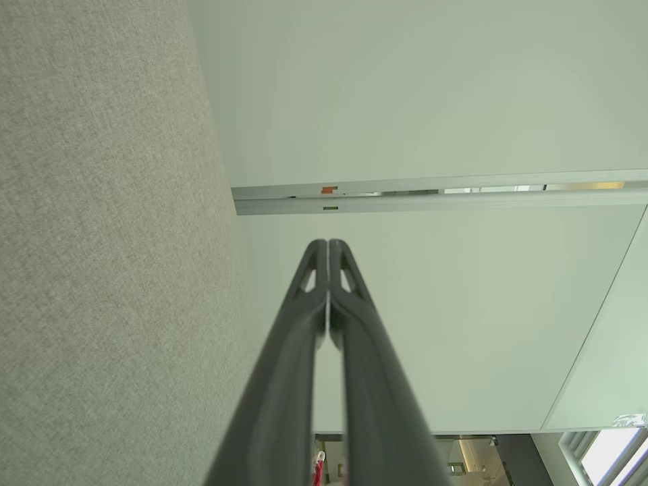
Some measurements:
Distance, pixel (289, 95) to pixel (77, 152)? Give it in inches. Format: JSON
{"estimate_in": 21.5}
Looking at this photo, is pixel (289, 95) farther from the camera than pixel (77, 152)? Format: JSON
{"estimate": true}
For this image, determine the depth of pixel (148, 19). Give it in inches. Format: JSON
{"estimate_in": 9.6}
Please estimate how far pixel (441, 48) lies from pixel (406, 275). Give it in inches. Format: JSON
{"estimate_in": 21.4}
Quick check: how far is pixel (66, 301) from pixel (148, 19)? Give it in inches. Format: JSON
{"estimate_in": 8.7}
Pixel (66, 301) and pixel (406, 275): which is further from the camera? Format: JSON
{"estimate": "pixel (406, 275)"}
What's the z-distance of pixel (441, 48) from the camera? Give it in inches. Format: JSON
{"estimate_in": 23.9}
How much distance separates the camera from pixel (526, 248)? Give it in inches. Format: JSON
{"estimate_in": 34.0}
